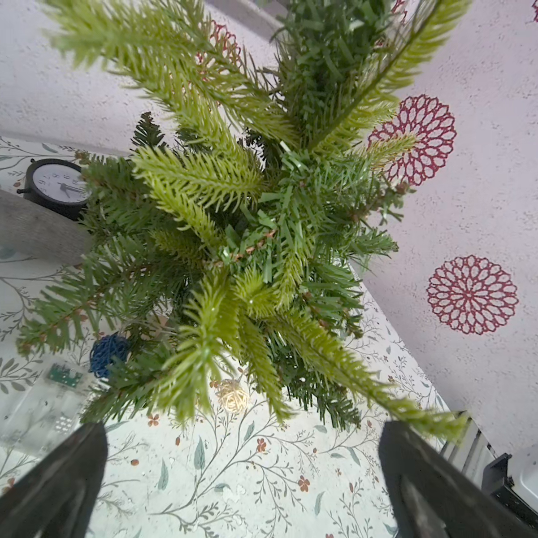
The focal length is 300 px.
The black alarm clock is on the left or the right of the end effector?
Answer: left
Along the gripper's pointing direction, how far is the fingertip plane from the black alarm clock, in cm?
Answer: 34.8
